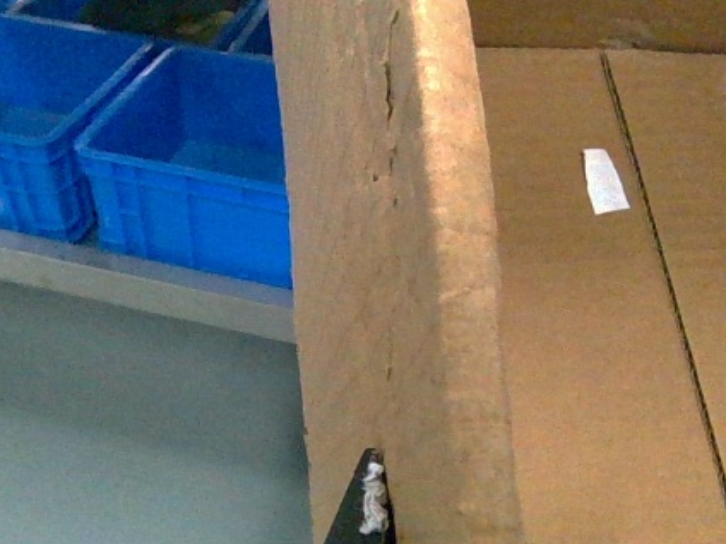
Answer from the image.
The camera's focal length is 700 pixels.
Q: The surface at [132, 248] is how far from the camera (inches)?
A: 34.5 inches
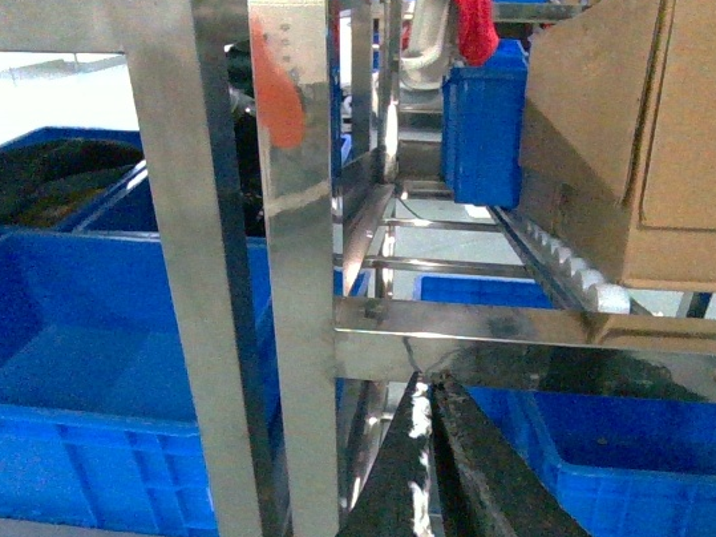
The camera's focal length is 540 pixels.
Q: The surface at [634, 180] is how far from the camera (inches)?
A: 13.3 inches
